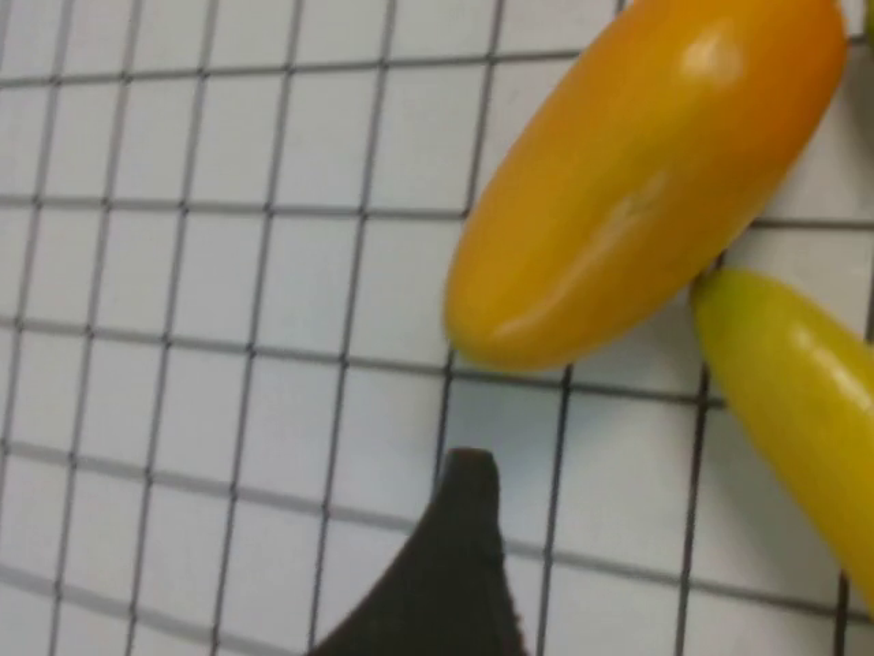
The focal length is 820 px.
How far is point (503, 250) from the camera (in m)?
0.22
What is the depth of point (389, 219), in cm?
30.5
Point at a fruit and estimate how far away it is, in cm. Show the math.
Location: (684, 115)
Edges: (549, 98), (728, 240)
Span in pixels = sqrt((728 - 549)^2 + (240 - 98)^2) = 228 px
Real span: about 6.0 cm
Distance = focal length * real span / span in pixels = 820 * 6.0 / 228 = 21.6 cm
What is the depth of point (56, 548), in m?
0.38
